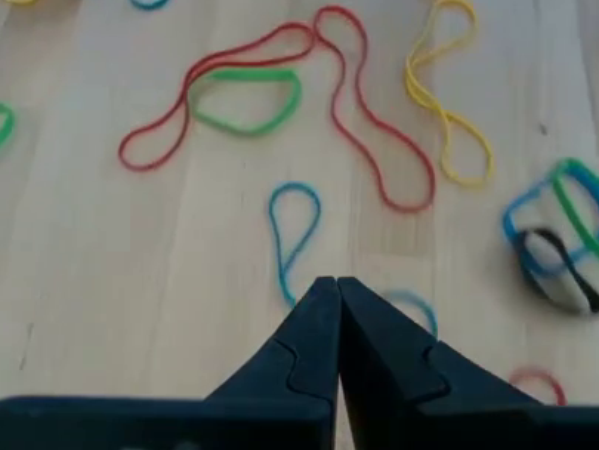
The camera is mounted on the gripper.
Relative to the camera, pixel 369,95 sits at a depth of 29.3 cm.
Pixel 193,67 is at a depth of 29.5 cm.
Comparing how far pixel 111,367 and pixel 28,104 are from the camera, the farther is pixel 28,104.
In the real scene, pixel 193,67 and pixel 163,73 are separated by 1.9 cm, point to point.
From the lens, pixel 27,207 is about 26.3 cm away.
